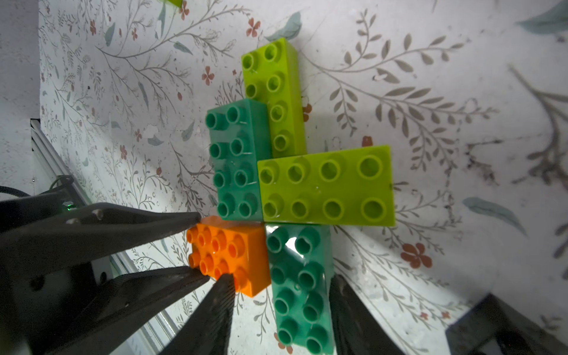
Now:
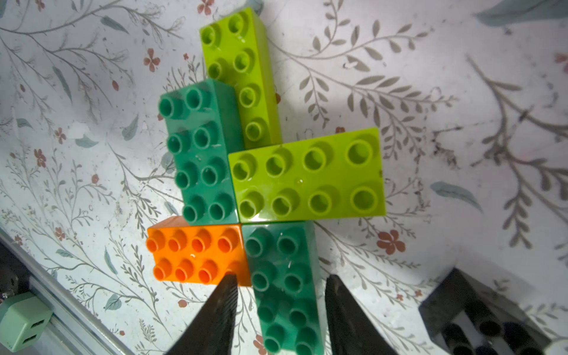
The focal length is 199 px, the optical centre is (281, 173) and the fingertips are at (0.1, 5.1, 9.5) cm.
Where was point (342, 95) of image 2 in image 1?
[371, 106]
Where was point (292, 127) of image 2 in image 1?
[321, 135]
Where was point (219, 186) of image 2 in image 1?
[248, 187]
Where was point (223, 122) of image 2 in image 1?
[255, 134]
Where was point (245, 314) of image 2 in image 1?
[269, 305]
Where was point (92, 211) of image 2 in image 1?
[154, 198]
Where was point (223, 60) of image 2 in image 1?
[259, 81]
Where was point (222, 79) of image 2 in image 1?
[257, 98]
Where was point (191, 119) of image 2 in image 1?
[230, 130]
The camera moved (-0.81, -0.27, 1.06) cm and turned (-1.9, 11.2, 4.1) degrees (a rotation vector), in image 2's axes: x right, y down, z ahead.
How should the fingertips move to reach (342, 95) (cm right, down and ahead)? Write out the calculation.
In image 1: (371, 106)
Lens distortion: small
Without the rotation = (371, 106) rotated by (1.9, -11.2, -4.1) degrees = (323, 98)
Parallax in x = 323 - 342 = -19 px
Pixels from centre = 323 - 281 = 42 px
Depth = (focal length * move right - pixels from centre * move ahead) / parallax = (199 * (-0.81) - 42 * 1.06) / (-19) = (-161.19 - 44.52) / (-19) = -205.71 / (-19) = 10.8 cm
Right of the camera ~ 3.3 cm
Down from the camera ~ -4.0 cm
Offset = (right, down, depth) - fingertips = (3.3, -4.0, 10.8) - (0.1, 5.1, 9.5) = (3.2, -9.1, 1.3) cm
If I closed now, would that point be between the fingertips? no
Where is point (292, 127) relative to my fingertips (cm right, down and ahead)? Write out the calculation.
In image 1: (321, 135)
Lens distortion: small
Without the rotation = (321, 135) rotated by (1.9, -11.2, -4.1) degrees = (279, 128)
Parallax in x = 279 - 292 = -13 px
Pixels from centre = 279 - 281 = -2 px
Depth = (focal length * move right - pixels from centre * move ahead) / parallax = (199 * (-0.81) - (-2) * 1.06) / (-13) = (-161.19 - (-2.12)) / (-13) = -159.07 / (-13) = 12.2 cm
Right of the camera ~ 0.7 cm
Down from the camera ~ -2.6 cm
Offset = (right, down, depth) - fingertips = (0.7, -2.6, 12.2) - (0.1, 5.1, 9.5) = (0.6, -7.7, 2.7) cm
If I closed now, would that point be between the fingertips? no
